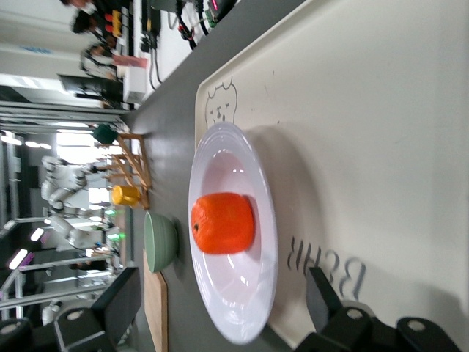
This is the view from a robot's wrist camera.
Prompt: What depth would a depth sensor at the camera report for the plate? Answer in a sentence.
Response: The estimated depth of the plate from the camera is 31.1 centimeters.

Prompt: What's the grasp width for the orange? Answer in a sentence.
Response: The orange is approximately 6.3 centimeters in width.

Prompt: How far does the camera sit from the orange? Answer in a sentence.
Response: The range from the camera to the orange is 27.2 centimeters.

